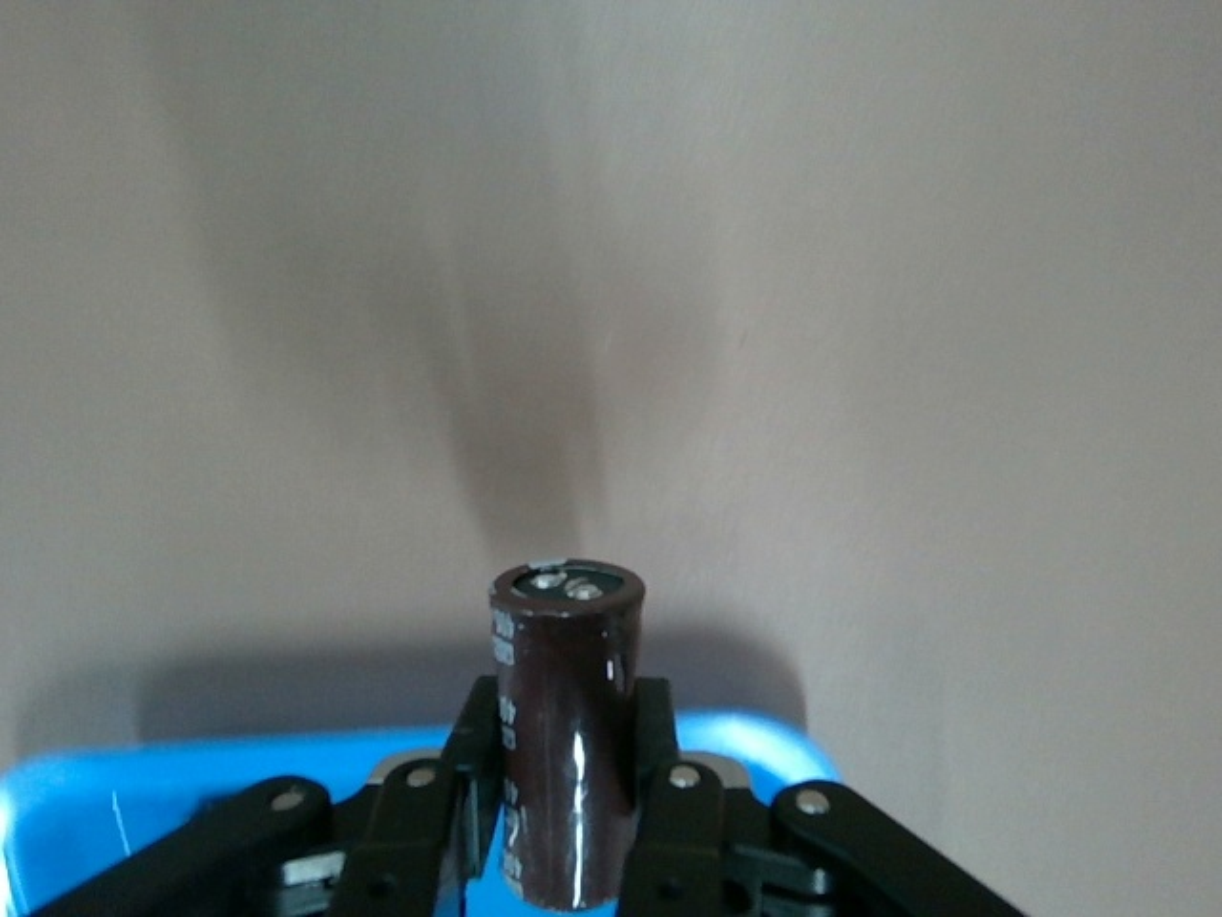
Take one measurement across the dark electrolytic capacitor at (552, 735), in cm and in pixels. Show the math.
Actual size ≈ 2.4 cm
Edges: (503, 735), (631, 735)
Size in pixels = 631 − 503 = 128 px
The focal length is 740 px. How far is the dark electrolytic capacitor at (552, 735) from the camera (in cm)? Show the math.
Depth = focal length × actual size / size in pixels = 740 × 2.4 / 128 = 13.9 cm
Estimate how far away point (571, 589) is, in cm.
14.2
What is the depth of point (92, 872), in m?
0.24
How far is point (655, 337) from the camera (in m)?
0.21
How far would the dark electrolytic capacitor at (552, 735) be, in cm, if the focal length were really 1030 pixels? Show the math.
Depth = focal length × actual size / size in pixels = 1030 × 2.4 / 128 = 19.3 cm
